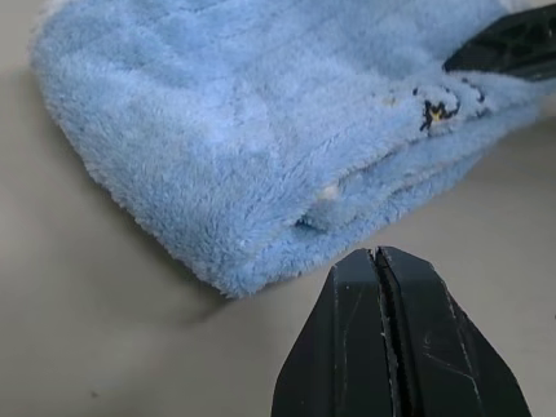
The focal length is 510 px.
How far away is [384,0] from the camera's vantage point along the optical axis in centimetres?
19.9

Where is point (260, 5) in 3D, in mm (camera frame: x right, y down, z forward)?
(-6, -77, 197)

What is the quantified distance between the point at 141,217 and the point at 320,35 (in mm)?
99

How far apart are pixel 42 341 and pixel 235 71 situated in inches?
4.14

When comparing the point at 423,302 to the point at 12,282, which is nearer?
the point at 423,302

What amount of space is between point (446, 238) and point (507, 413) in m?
0.12

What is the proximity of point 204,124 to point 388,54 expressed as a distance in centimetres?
7.9

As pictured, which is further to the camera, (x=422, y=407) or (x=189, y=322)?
(x=189, y=322)

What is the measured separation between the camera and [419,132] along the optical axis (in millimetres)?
167

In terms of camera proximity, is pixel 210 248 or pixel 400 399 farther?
pixel 210 248

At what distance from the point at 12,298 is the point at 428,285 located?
10.9 cm

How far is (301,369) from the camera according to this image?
0.07 metres

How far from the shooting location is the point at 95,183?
161 mm

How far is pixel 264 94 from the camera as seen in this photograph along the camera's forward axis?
0.17 metres

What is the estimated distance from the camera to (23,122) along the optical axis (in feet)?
0.57

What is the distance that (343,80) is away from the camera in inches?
7.14

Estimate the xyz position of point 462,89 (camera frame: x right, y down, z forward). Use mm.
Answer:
(66, -42, 177)

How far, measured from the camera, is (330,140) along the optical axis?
154 millimetres

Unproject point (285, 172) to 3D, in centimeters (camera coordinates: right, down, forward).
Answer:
(0.2, -1.0, 14.4)

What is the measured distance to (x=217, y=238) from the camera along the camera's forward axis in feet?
0.45

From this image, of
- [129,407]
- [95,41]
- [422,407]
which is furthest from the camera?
[95,41]

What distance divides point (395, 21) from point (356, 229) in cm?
8.8

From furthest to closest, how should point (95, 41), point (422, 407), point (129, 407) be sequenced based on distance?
point (95, 41)
point (129, 407)
point (422, 407)
